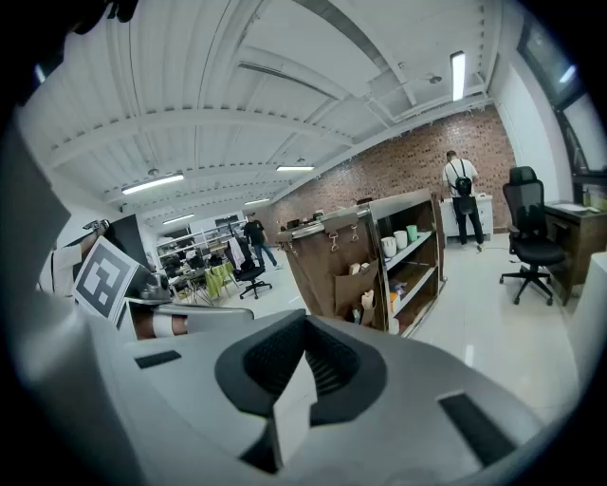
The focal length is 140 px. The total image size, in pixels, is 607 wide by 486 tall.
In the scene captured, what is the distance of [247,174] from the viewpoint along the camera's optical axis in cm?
388.4

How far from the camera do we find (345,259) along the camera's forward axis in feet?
1.709

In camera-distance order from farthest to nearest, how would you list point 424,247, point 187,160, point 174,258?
point 174,258 > point 187,160 > point 424,247

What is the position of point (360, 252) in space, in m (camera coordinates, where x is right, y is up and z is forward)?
(0.226, -0.044, 0.554)

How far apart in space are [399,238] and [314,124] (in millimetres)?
2920

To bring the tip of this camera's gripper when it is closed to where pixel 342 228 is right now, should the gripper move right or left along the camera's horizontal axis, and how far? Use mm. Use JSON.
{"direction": "right", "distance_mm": 141}

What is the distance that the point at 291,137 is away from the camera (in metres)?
2.711

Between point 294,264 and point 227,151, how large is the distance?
310.3 centimetres

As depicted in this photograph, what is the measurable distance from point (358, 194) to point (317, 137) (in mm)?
1932

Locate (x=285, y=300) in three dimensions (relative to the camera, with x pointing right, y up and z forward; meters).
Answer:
(-0.299, -0.935, 2.145)

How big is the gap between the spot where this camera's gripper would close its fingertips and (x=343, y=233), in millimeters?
428

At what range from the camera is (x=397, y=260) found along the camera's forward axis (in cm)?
66.6

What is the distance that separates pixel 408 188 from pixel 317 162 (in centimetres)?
278.0

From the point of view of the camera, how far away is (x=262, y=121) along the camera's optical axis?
1783mm

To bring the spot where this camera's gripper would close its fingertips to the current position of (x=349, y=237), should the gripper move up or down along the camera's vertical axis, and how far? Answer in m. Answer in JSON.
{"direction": "up", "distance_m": 0.065}

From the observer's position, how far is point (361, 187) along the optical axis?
12.086 feet

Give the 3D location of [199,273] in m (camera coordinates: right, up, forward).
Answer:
(-2.057, -0.640, 2.392)

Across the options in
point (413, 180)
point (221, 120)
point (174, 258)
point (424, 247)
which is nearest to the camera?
point (424, 247)

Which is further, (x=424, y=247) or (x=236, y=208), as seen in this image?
(x=236, y=208)

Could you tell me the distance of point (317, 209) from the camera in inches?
211.83

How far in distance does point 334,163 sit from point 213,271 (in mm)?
4367

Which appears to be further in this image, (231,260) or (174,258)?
(174,258)

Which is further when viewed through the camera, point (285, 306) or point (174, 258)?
point (174, 258)

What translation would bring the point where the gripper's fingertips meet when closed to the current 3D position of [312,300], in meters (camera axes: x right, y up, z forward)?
(0.047, -0.262, 0.619)

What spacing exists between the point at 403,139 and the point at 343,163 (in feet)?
5.960

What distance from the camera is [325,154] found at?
12.530 feet

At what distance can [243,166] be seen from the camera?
3.360 meters
